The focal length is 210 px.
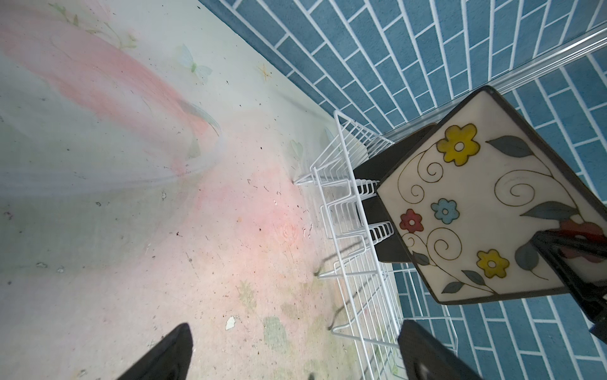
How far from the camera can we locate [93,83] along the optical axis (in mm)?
185

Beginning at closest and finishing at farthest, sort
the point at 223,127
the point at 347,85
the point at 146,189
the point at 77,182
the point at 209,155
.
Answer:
the point at 77,182 < the point at 146,189 < the point at 209,155 < the point at 223,127 < the point at 347,85

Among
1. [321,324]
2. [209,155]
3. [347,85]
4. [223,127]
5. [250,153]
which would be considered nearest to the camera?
[209,155]

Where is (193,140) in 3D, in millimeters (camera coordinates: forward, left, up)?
(242, 117, 71)

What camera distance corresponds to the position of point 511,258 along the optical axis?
0.259 m

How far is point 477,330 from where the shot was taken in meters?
0.532

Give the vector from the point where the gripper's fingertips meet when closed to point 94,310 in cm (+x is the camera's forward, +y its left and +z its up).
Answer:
(5.6, 14.2, -1.7)

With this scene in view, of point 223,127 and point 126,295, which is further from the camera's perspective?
point 223,127

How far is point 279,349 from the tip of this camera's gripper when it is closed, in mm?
199

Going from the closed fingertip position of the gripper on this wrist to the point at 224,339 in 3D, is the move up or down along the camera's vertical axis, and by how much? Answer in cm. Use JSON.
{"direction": "down", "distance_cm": 7.2}

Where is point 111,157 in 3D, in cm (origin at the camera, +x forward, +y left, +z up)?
(18.1, 15.7, 4.0)

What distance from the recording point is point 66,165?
15.9 centimetres

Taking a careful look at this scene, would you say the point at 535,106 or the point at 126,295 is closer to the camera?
the point at 126,295

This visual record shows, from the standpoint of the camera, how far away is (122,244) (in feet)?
0.564

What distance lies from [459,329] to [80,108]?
80.6 cm

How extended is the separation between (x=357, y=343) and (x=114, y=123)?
0.449 meters

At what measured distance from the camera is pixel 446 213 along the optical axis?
30.5 cm

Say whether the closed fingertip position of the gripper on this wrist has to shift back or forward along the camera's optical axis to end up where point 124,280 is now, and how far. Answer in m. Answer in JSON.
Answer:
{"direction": "forward", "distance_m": 0.073}

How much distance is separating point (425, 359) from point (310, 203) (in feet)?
1.034

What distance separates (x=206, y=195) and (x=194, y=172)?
2.7 centimetres

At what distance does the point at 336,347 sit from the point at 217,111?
1.221 ft

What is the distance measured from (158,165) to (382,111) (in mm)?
611

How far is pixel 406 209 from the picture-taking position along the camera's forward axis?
1.131 ft

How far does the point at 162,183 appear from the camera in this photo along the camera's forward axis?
206mm

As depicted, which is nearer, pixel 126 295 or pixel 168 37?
pixel 126 295

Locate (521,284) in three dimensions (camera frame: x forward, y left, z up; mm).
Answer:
(257, -274, -86)

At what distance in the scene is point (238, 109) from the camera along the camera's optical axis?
0.310m
